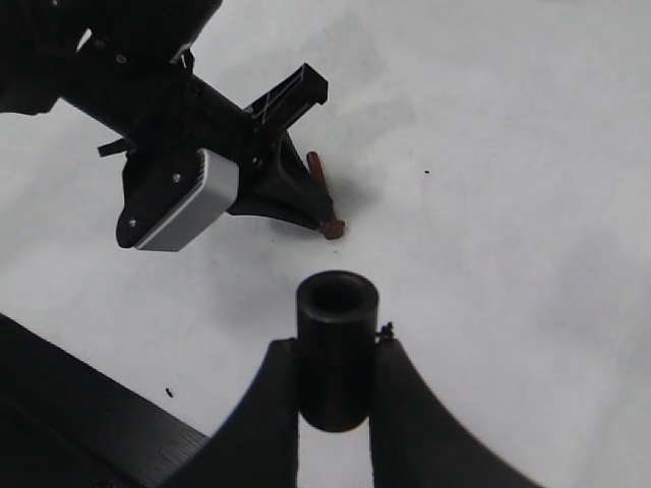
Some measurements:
**Question:** does the point at x=512, y=83 exceed 900mm in distance from the camera
Yes or no?
**Answer:** no

**Question:** does the point at x=539, y=273 exceed 200mm in distance from the camera
Yes or no?
**Answer:** yes

**Question:** does the point at x=303, y=385 exceed 50mm in distance from the camera
Yes or no?
**Answer:** yes

**Question:** does the point at x=362, y=192 exceed 900mm in distance from the camera
Yes or no?
**Answer:** no

